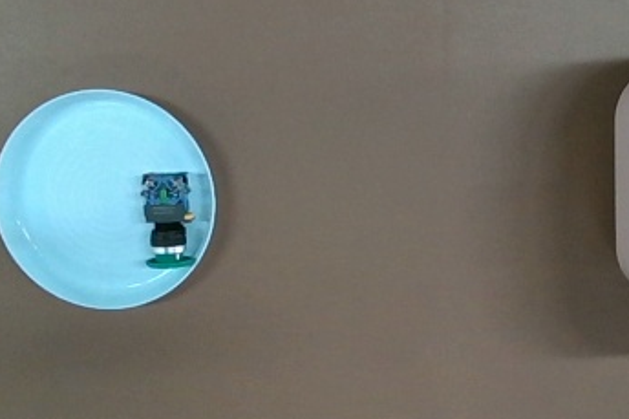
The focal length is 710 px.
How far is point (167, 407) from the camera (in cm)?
63.6
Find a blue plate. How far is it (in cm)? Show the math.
Location: (53, 200)
Edge pixels: (23, 118), (184, 279)
Span in pixels = √((184 − 23)² + (279 − 118)²) = 228 px
Real span ≈ 18.6 cm
Distance from the camera = focal length × real span ÷ span in pixels = 710 × 18.6 ÷ 228 = 57.9 cm
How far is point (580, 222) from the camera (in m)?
0.61
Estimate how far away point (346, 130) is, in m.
0.59
